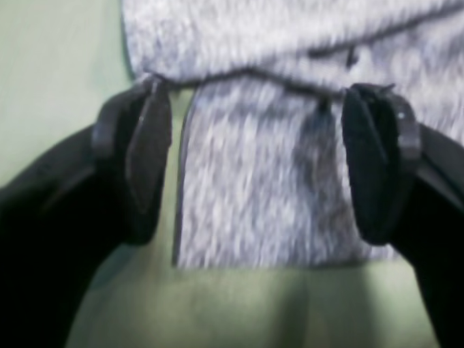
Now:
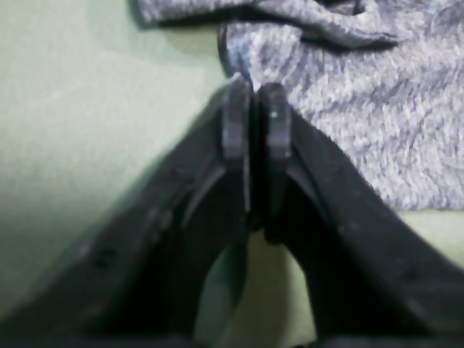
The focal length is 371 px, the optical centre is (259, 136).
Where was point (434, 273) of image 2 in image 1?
on the gripper
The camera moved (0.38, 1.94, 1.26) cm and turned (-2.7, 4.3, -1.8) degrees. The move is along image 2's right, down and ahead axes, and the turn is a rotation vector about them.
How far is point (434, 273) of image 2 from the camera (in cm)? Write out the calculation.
Match in image 1: it moves with the camera, so can't triangulate
Depth by eye ~ 5.6 cm
